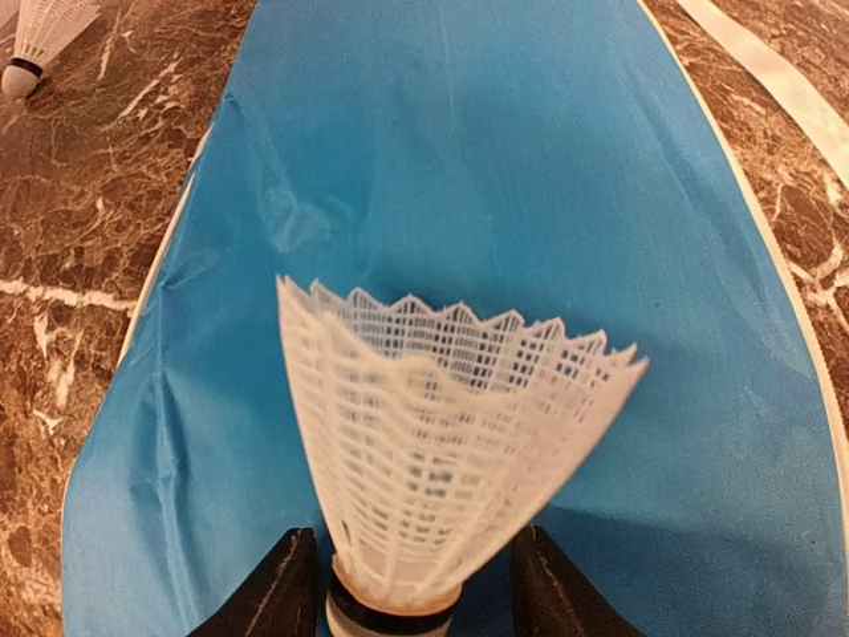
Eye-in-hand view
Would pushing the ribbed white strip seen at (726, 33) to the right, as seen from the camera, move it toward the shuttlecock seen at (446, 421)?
No.
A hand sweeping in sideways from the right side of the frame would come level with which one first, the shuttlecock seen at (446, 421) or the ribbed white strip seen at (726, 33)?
The ribbed white strip.
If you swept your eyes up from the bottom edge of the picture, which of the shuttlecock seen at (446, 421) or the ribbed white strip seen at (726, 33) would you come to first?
The shuttlecock.
